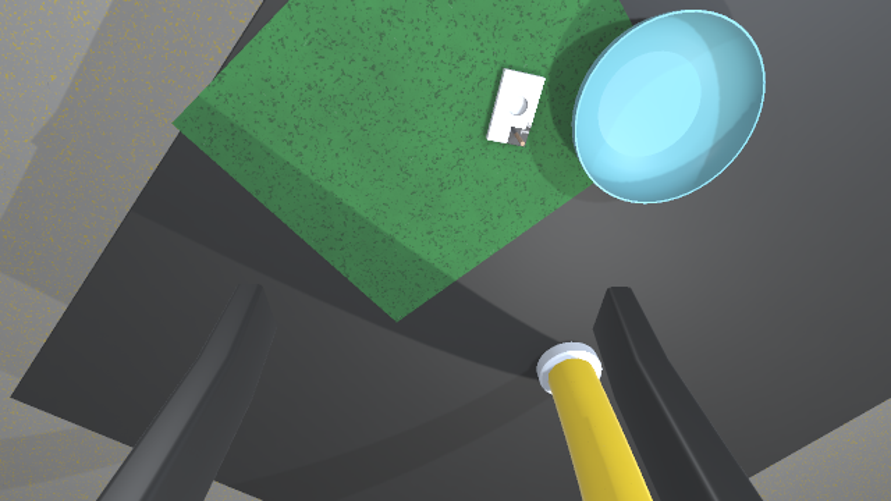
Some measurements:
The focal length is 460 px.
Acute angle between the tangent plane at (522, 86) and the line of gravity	89 degrees
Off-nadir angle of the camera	30 degrees
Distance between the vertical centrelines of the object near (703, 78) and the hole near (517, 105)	142 millimeters
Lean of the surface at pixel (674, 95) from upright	90 degrees
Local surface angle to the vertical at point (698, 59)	66 degrees
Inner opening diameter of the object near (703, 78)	182 millimeters
